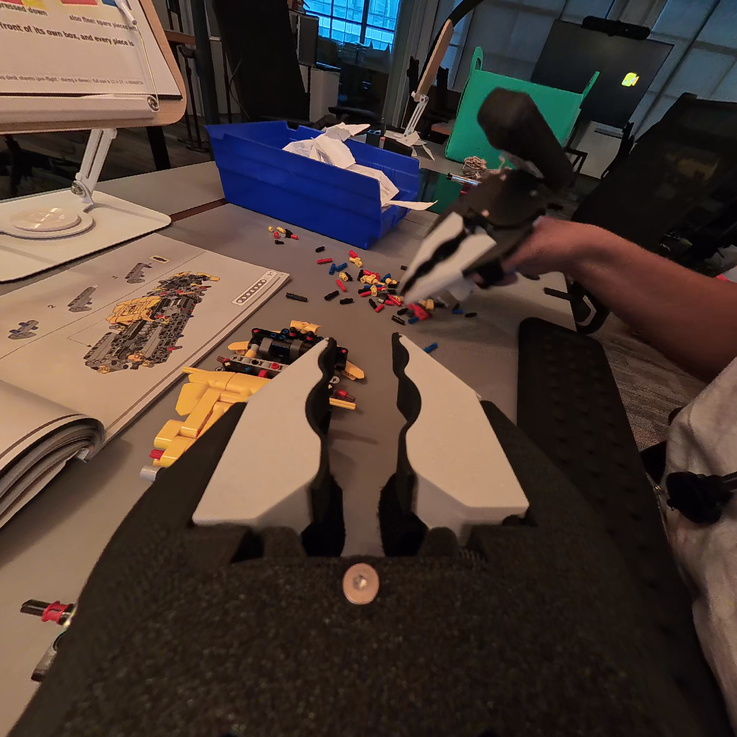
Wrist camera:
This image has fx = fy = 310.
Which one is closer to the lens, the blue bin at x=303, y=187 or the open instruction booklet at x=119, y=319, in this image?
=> the open instruction booklet
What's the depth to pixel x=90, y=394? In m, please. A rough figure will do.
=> roughly 0.22 m
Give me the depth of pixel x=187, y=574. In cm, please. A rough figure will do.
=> roughly 5 cm
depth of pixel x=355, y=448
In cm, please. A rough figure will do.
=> roughly 24 cm
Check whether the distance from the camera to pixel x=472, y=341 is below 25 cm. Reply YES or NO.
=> NO
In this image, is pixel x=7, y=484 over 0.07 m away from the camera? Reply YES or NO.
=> YES
